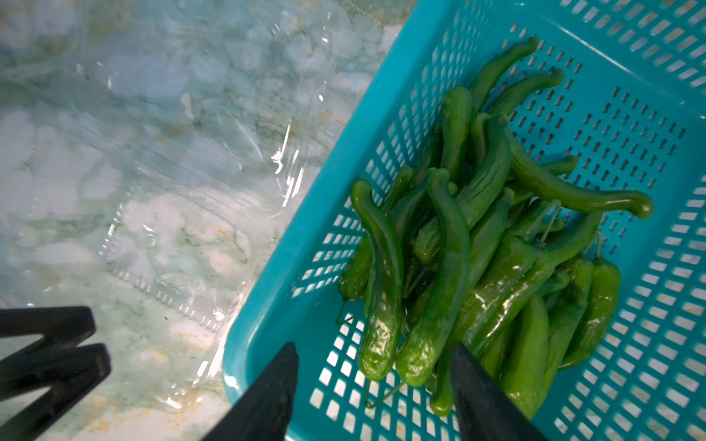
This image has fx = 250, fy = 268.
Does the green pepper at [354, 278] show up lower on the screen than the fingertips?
no
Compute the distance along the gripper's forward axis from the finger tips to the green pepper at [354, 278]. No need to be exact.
~8 cm
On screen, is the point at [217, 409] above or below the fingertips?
below
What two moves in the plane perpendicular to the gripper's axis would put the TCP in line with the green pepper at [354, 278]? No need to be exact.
1 cm left, 3 cm down
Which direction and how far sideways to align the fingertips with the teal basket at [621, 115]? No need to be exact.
22 cm right
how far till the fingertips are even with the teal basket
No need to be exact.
~16 cm
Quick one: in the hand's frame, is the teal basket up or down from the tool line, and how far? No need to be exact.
7 cm up
